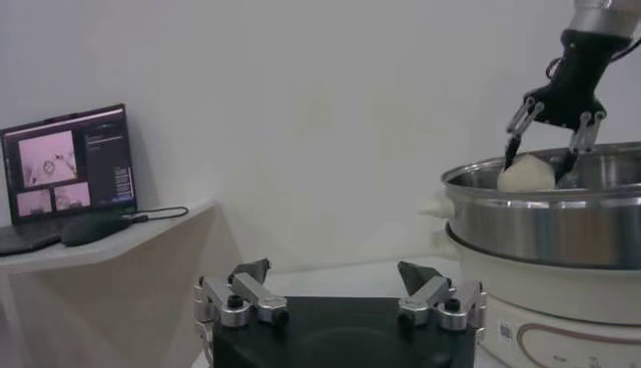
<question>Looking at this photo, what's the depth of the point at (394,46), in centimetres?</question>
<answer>The point at (394,46) sits about 69.9 cm away.</answer>
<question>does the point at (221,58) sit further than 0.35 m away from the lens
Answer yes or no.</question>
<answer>yes</answer>
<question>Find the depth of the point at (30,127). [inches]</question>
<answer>Its depth is about 32.6 in.</answer>
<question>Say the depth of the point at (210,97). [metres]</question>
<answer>I'd say 0.783 m.</answer>
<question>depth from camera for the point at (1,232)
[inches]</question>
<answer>29.6 in.</answer>
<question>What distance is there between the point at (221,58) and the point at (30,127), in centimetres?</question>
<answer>Just about 53.1 cm.</answer>
